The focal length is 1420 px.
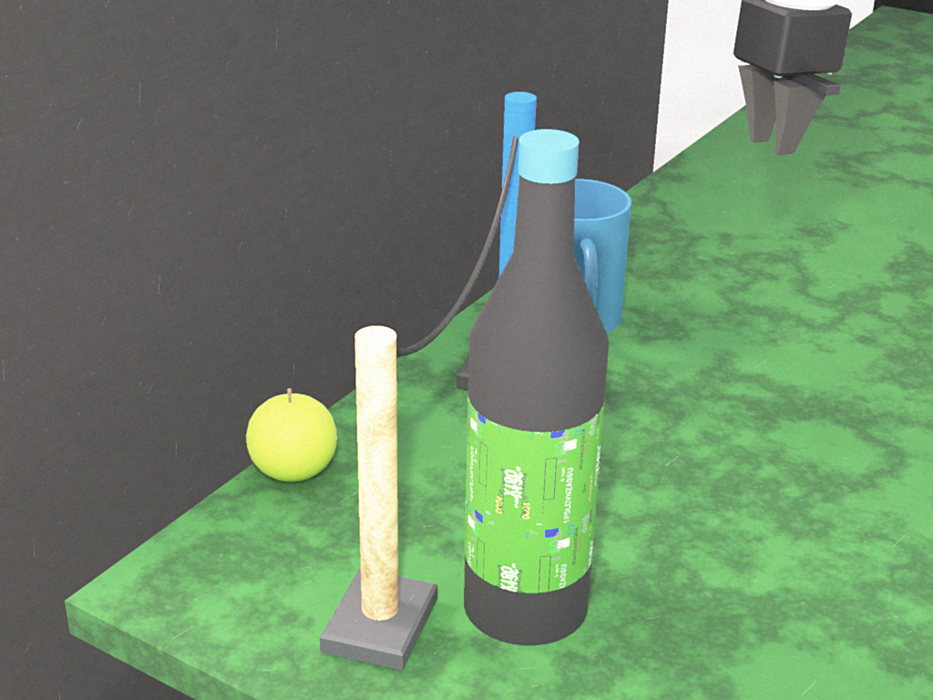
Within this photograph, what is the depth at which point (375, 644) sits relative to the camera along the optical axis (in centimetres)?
80.9

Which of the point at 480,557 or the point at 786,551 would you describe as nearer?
the point at 480,557

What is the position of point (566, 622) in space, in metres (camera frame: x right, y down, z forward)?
(0.059, 0.160, 0.834)

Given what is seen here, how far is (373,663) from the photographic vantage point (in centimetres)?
81.4

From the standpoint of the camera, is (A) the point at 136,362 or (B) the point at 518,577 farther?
(A) the point at 136,362

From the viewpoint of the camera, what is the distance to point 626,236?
1131 millimetres

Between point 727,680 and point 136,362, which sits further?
point 136,362

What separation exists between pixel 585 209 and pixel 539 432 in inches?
17.83

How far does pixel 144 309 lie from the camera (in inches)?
53.17

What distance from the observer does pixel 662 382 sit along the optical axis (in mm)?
1094

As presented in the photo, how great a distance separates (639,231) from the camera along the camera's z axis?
1.327 meters

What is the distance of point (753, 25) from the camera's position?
862mm

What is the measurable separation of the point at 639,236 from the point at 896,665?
1.901 feet

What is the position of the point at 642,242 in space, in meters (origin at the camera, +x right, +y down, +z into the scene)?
(0.162, -0.099, 1.307)

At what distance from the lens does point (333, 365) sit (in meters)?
1.664

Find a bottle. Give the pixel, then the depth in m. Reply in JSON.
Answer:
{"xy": [535, 417], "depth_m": 0.753}

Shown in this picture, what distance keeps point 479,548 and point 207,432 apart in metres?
0.732

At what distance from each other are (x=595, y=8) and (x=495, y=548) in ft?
4.322
